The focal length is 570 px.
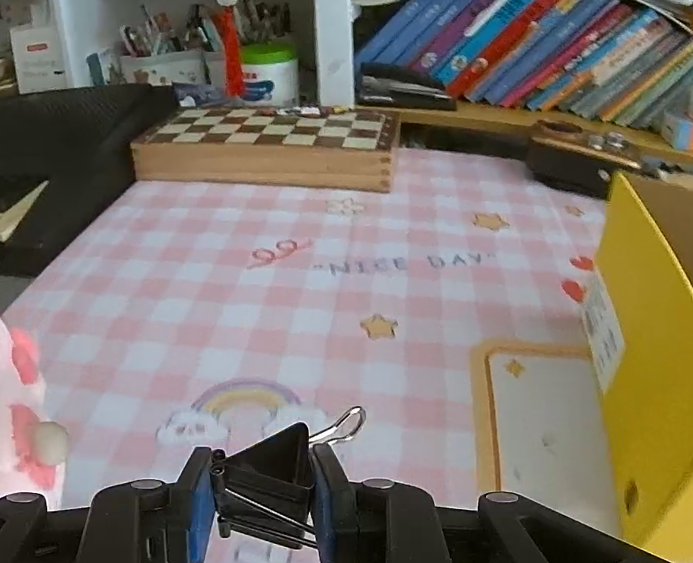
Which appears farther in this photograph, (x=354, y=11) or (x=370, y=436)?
(x=354, y=11)

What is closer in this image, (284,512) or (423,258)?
(284,512)

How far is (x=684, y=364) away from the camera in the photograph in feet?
0.743

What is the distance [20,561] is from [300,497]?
0.206 feet

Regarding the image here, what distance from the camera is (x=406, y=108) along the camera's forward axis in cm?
70.9

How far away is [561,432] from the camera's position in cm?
31.7

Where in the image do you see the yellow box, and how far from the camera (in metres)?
(675, 429), 0.221 metres

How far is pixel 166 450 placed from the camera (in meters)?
0.298

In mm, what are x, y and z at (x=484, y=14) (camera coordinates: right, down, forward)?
(191, -351, 677)

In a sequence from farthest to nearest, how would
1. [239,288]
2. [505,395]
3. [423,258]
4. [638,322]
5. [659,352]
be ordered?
[423,258] → [239,288] → [505,395] → [638,322] → [659,352]

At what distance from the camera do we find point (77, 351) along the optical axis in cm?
36.7

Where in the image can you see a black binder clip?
[268,475]

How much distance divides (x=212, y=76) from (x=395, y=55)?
312mm

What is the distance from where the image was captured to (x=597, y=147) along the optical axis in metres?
0.579

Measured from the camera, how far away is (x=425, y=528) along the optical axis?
3.05 inches

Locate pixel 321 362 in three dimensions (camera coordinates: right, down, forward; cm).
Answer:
(-1.6, 5.2, 36.5)

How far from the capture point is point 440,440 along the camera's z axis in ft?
1.025

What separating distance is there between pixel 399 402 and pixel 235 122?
0.427m

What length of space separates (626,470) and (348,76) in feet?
1.811
